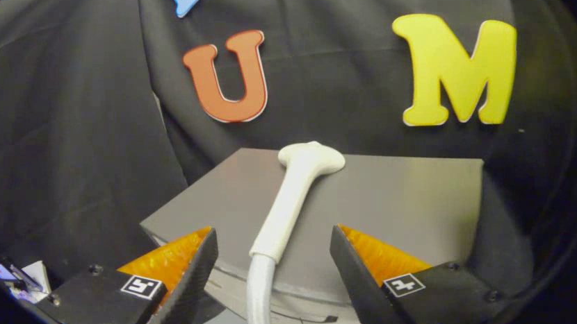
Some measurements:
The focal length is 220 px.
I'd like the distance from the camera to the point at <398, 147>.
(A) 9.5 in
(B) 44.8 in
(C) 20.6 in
C
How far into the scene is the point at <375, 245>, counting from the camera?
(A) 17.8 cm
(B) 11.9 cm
B
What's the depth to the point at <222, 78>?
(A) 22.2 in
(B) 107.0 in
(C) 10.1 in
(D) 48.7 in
A
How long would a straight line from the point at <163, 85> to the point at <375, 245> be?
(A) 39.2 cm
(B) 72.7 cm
B
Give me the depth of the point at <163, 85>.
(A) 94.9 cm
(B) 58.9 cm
B
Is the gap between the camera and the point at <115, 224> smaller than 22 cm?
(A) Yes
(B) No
B
